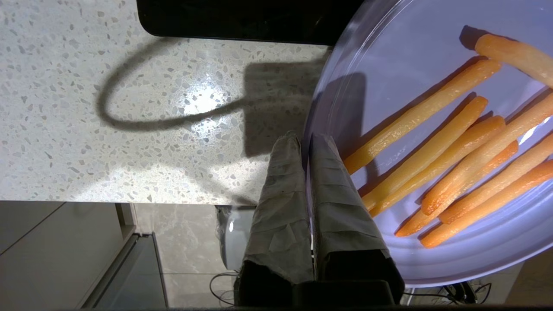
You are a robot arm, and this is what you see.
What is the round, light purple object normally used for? It is a plate, normally used for holding or serving food.
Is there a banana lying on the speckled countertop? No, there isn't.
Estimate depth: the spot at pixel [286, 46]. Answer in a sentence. It's 14.2 cm away.
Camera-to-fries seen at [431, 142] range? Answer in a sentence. The fries seen at [431, 142] sit about 15.0 cm away.
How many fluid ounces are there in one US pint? 16 US fluid ounces
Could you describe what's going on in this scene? A gripper with two wrapped fingers reaches over the edge of a pale speckled counter, next to a light purple plate. Several long, golden, fry-like sticks lie on the plate, and a dark object sits nearby. Below the counter there are tiles, pale panels and some black cables.
